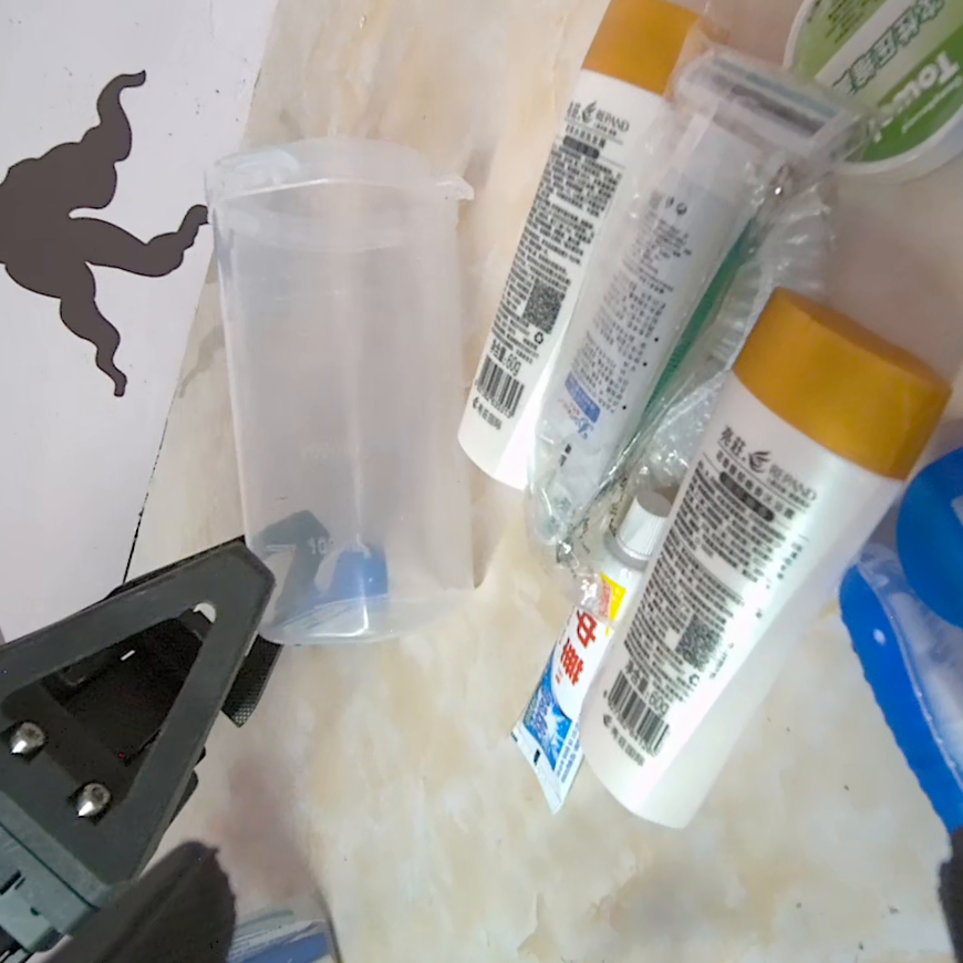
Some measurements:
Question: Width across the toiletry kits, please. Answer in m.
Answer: Approx. 0.037 metres.

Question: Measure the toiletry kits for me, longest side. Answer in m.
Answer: Approx. 0.123 metres.

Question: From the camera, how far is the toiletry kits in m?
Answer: Approx. 0.162 metres.

